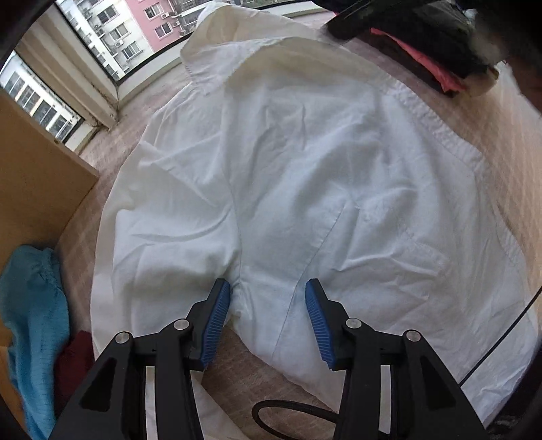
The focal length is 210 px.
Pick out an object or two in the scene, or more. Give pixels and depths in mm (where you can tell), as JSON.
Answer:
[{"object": "black cable", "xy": [282, 403]}, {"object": "blue garment", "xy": [34, 322]}, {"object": "white shirt", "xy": [305, 162], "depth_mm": 138}, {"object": "wooden panel", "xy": [37, 190]}]

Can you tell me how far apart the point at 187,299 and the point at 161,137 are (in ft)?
0.46

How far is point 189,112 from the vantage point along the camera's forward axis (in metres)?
0.16

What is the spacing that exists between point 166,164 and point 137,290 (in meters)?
0.10

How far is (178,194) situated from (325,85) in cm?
16.6

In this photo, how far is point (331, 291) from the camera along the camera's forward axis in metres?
0.12

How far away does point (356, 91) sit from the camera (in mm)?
153

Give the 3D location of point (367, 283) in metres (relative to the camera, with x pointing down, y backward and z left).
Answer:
(0.036, -0.123, -0.065)

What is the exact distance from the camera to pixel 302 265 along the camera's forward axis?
0.12 metres

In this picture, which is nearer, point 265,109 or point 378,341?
point 378,341

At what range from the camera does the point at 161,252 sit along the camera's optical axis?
0.400 ft

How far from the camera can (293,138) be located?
145mm

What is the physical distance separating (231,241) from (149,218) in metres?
0.07

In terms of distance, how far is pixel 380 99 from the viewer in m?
0.15

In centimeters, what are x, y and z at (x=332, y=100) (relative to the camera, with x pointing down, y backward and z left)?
(-11.3, -15.2, -5.6)

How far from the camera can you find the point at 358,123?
14.2 centimetres

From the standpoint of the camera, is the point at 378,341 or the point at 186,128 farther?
the point at 186,128

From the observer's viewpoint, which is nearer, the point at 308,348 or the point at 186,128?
the point at 308,348
